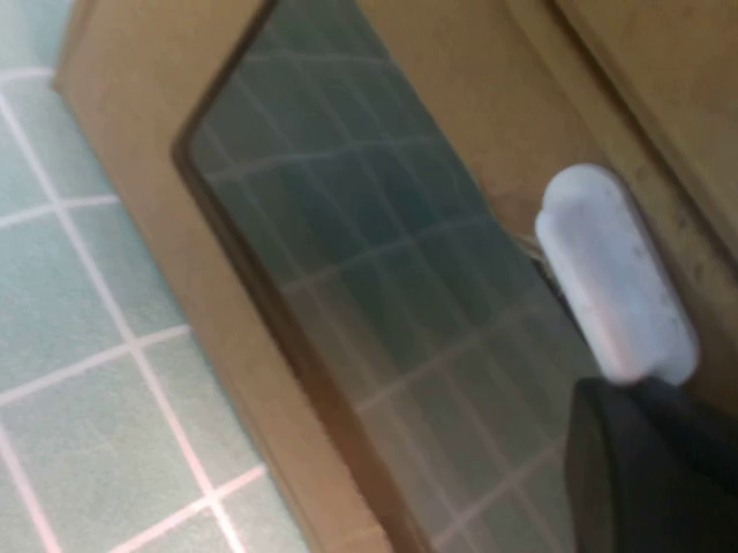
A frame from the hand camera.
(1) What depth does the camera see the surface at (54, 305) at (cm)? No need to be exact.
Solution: The depth is 21 centimetres.
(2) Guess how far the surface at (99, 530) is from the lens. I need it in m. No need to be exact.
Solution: I'd say 0.19 metres.
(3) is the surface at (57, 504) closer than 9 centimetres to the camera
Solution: No
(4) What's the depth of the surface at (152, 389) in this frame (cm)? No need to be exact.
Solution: About 22 centimetres.
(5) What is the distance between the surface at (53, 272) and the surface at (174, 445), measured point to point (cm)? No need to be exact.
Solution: Around 7 centimetres.
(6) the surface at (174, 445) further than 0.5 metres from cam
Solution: No
